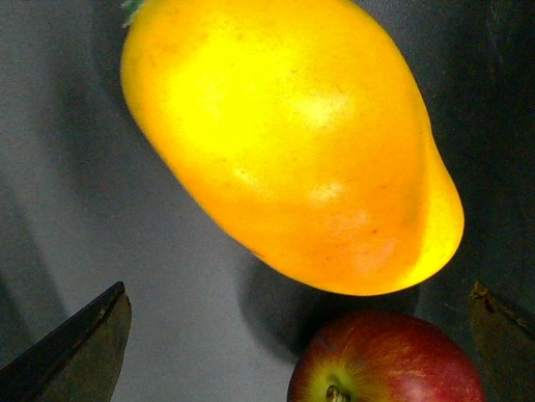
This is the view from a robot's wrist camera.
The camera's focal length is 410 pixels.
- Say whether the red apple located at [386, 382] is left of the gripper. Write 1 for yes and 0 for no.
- 0
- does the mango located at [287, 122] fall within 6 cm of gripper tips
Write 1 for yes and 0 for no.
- 1
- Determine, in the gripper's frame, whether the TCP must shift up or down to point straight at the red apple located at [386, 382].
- down
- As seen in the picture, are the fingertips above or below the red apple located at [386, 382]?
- above
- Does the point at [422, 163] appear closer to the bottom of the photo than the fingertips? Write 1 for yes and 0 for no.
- 0
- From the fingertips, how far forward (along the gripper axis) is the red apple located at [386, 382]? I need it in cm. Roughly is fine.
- approx. 1 cm
